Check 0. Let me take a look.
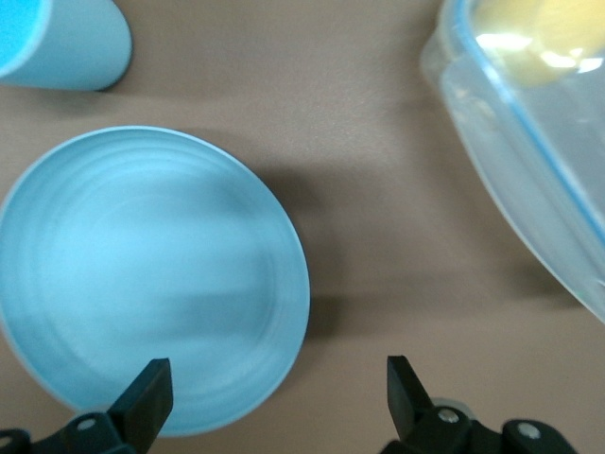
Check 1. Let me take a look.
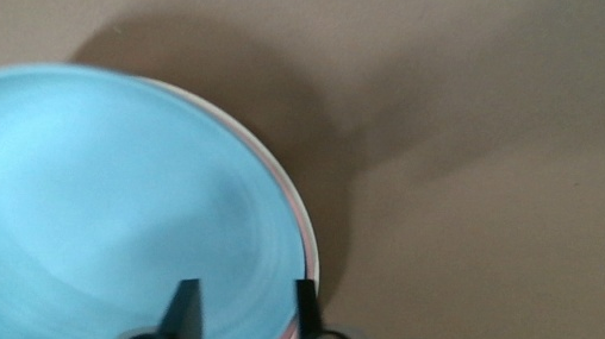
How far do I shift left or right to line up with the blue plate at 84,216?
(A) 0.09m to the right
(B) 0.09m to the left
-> B
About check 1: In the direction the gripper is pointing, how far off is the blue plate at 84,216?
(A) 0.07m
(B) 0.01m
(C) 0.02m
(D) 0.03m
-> A
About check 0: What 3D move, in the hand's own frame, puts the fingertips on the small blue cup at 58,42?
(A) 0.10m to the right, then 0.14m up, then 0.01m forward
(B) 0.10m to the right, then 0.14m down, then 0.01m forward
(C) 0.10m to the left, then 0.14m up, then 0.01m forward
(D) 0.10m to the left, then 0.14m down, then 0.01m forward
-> C
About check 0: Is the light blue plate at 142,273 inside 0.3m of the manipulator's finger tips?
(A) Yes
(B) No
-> A
